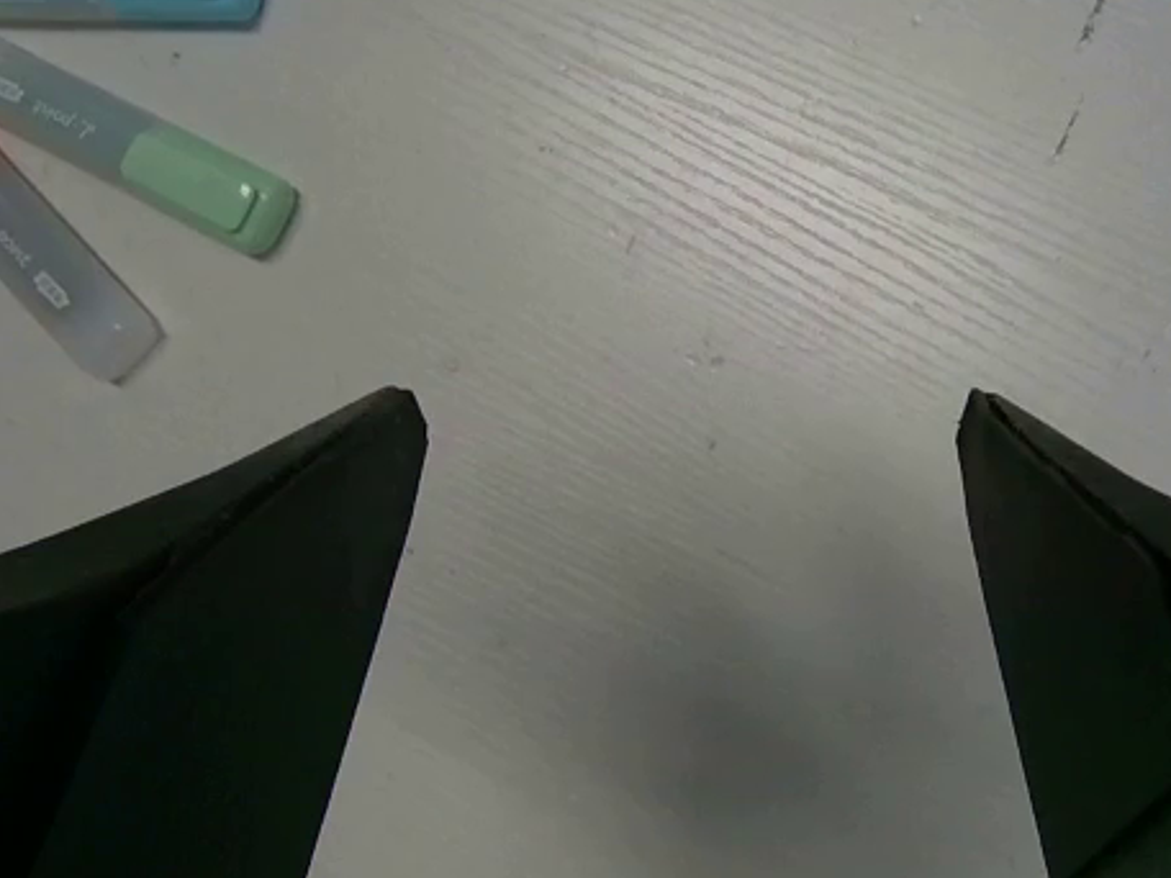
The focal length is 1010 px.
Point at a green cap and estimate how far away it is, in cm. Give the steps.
Pixel: (186, 175)
Edges: (130, 149), (286, 227)
Apparent size = √((286 − 130)² + (227 − 149)²) = 174 px
Actual size ≈ 4.9 cm
Depth = focal length × actual size ÷ apparent size = 1010 × 4.9 ÷ 174 = 28.4 cm
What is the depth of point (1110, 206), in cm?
27.3
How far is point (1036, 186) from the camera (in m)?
0.28
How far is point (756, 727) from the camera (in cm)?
27.1
